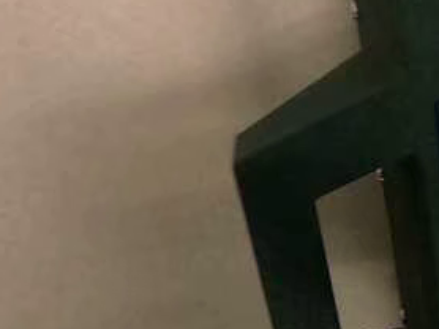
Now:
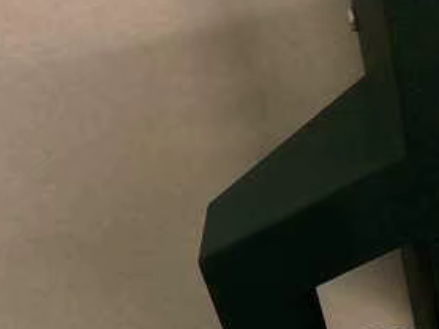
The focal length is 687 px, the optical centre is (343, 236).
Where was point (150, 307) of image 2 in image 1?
[158, 282]
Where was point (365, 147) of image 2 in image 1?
[371, 79]
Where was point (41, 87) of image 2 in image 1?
[77, 70]
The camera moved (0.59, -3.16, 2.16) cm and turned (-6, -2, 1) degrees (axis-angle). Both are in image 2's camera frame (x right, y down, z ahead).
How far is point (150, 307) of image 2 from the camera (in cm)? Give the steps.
Same point in image 1: (158, 282)
Lens distortion: small
Without the rotation = (158, 282) rotated by (6, 2, -1) degrees = (184, 213)
Disparity in y = 213 - 307 = -94 px
Pixels from centre = 213 - 236 = -23 px
Depth = (focal length * move down - pixels from centre * move ahead) / disparity = (687 * (-3.16) - (-23) * 2.16) / (-94) = (-2170.92 - (-49.68)) / (-94) = -2121.24 / (-94) = 22.6 cm
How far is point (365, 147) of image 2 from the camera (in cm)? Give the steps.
Same point in image 1: (371, 79)
Lens distortion: small
Without the rotation = (371, 79) rotated by (6, 2, -1) degrees = (393, 0)
Disparity in y = 0 - 147 = -147 px
Pixels from centre = 0 - 236 = -236 px
Depth = (focal length * move down - pixels from centre * move ahead) / disparity = (687 * (-3.16) - (-236) * 2.16) / (-147) = (-2170.92 - (-509.76)) / (-147) = -1661.16 / (-147) = 11.3 cm
